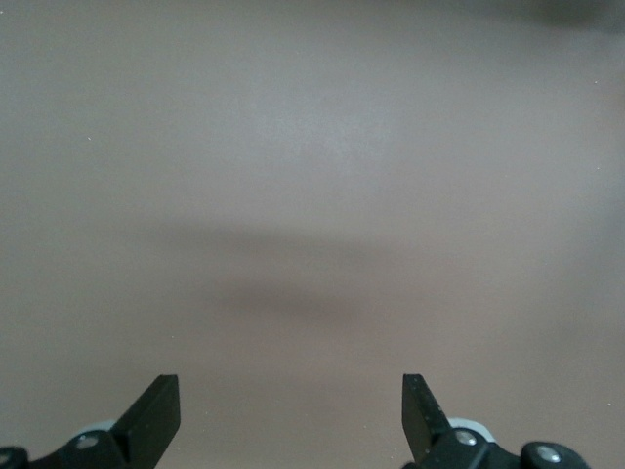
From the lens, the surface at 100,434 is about 0.107 m away.
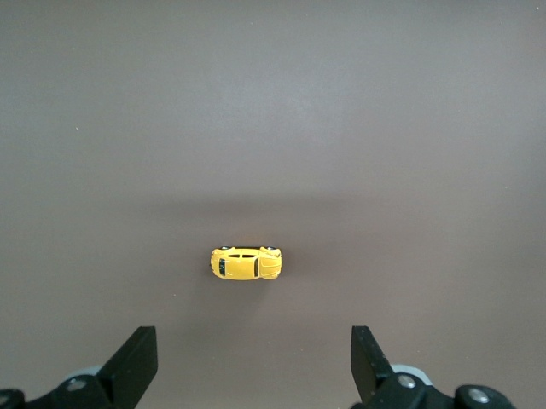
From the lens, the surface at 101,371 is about 0.117 m away.
